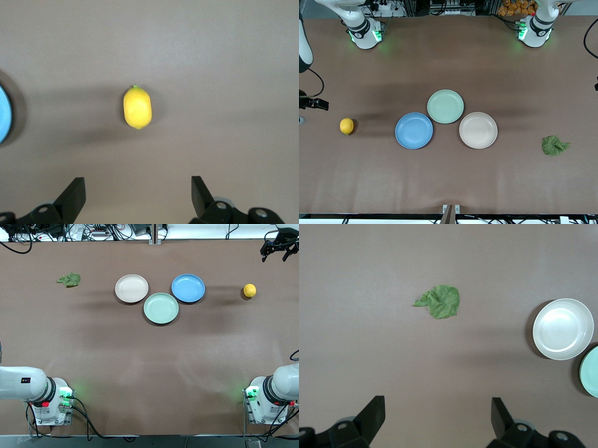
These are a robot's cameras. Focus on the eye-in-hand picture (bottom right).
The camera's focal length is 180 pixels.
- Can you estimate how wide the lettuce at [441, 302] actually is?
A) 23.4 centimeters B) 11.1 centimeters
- B) 11.1 centimeters
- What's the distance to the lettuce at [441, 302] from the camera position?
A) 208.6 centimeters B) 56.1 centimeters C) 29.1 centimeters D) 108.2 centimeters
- B) 56.1 centimeters
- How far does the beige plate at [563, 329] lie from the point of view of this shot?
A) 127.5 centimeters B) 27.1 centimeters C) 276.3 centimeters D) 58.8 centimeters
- D) 58.8 centimeters
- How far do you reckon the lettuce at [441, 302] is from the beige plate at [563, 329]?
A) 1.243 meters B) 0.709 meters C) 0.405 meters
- C) 0.405 meters
